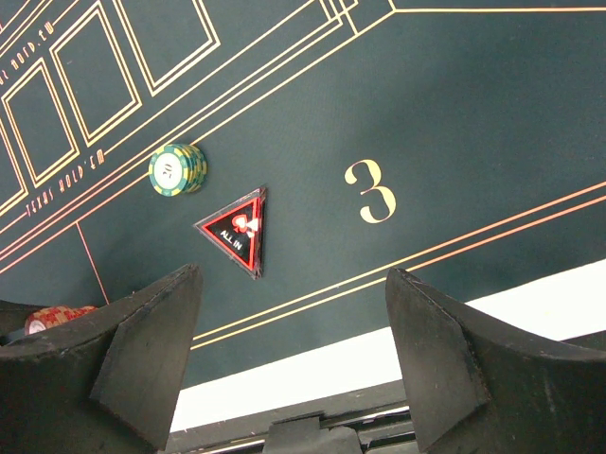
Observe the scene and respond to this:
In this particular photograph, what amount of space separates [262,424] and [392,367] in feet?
0.453

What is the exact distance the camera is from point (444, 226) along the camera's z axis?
0.239 meters

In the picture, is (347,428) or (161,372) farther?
(347,428)

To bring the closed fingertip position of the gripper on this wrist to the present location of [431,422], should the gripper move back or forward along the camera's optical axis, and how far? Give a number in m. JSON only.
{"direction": "back", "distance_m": 0.052}

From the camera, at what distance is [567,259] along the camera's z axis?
0.215 metres

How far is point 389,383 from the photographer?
26.9cm

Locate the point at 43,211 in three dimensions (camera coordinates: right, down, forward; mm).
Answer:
(-272, -15, 389)

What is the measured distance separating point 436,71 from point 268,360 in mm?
245

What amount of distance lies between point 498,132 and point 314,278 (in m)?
0.155

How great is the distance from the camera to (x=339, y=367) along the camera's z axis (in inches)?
11.05

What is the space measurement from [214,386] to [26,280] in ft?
0.850

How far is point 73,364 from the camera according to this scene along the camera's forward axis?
64mm

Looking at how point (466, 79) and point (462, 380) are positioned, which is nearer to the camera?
point (462, 380)

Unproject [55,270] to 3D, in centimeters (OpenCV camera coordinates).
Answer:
(-26.0, 4.8, 39.1)

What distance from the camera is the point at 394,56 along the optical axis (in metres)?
0.240

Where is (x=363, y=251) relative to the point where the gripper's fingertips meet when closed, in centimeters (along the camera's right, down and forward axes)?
(4.6, -0.1, 11.2)

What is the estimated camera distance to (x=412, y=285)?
11.7 cm

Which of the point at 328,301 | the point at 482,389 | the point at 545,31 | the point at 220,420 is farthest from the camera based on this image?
the point at 220,420

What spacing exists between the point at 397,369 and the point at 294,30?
0.253 meters

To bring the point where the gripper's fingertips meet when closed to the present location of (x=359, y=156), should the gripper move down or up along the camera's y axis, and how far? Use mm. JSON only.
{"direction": "up", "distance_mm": 66}

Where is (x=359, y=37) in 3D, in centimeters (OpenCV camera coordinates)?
(3.9, -12.6, 24.7)

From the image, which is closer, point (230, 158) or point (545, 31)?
point (545, 31)

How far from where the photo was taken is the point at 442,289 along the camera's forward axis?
0.244 m

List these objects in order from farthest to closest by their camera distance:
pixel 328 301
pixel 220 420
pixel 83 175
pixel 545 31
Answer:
1. pixel 83 175
2. pixel 220 420
3. pixel 328 301
4. pixel 545 31

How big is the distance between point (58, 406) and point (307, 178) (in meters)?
0.225

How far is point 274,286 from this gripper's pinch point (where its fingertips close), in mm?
146

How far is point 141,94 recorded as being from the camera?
0.323 metres
